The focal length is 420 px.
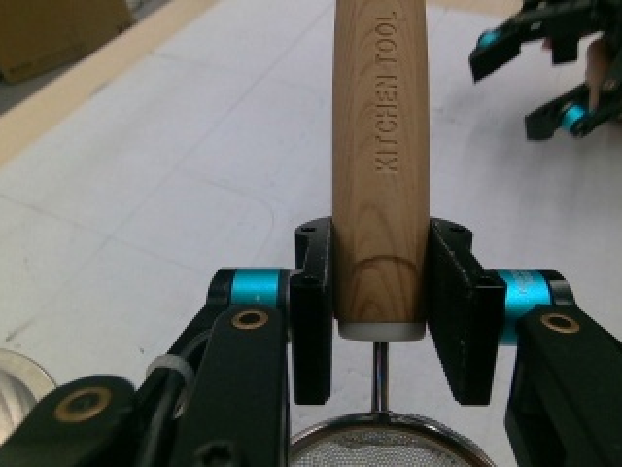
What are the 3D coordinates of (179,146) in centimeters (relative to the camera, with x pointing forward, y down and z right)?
(34.3, -6.9, -10.4)

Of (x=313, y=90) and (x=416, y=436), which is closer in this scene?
(x=416, y=436)

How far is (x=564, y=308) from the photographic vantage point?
0.07 metres

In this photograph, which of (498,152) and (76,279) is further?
(498,152)

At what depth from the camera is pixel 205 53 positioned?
43.4 cm

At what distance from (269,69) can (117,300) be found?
0.851ft

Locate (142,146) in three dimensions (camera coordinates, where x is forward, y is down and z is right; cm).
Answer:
(34.6, -6.9, -13.4)

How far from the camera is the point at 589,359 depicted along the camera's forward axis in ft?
0.20

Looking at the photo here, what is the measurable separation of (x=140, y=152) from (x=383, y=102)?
28.5 cm

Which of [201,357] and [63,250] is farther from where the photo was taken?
[63,250]

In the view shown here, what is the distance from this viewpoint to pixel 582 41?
0.38 m

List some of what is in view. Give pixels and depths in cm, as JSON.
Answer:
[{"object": "wooden handle", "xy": [380, 166], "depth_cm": 10.3}]

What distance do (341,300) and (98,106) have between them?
0.36 m

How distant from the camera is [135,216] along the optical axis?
0.30m

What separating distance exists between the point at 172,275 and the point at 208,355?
215mm

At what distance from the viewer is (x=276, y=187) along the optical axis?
0.31m

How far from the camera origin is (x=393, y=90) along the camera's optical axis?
10.3 centimetres

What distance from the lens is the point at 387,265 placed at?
102 millimetres
